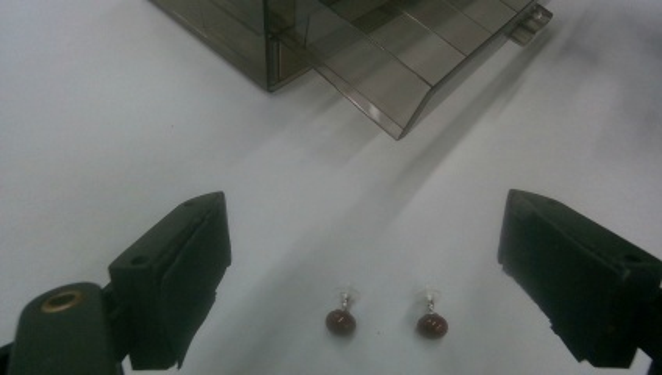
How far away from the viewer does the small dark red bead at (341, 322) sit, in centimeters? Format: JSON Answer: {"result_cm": 12.5}
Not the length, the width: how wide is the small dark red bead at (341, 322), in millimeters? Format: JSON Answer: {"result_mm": 10}
